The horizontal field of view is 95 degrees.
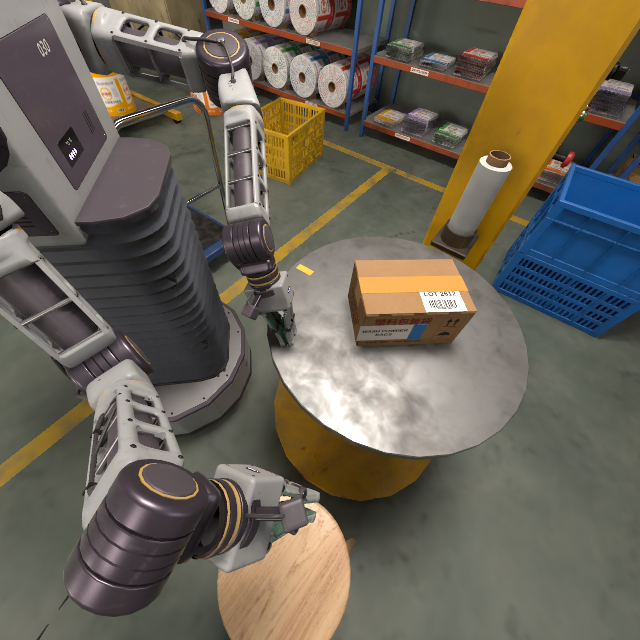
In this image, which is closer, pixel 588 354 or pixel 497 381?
pixel 497 381

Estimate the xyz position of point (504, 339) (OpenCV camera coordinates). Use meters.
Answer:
(0.466, 0.049, 0.736)

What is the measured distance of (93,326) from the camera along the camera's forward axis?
484mm

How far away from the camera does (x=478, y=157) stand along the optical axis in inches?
33.30

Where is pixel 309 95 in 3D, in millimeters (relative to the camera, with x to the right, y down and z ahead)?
(-107, -2284, 2967)

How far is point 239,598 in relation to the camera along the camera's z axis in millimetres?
612

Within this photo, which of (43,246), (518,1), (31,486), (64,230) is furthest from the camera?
(518,1)

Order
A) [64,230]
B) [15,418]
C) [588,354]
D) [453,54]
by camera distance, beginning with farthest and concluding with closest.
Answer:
[453,54] → [588,354] → [15,418] → [64,230]

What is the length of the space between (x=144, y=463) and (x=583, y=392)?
6.134ft

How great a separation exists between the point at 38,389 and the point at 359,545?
148.8 cm

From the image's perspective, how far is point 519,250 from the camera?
1.55m

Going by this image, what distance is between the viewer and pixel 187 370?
99.9 centimetres

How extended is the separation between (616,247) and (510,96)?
1.06m

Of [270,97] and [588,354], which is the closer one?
[588,354]

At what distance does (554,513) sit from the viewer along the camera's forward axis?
1.12m

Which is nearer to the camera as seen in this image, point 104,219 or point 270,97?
point 104,219

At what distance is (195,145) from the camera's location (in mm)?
2623

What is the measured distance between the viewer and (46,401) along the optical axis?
1.26m

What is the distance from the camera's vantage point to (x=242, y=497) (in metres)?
0.28

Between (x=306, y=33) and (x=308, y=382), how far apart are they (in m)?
3.35

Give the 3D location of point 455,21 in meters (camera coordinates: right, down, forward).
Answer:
(1.127, -2.482, 2.425)

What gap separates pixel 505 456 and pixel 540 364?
56.2cm

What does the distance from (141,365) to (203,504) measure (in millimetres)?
375
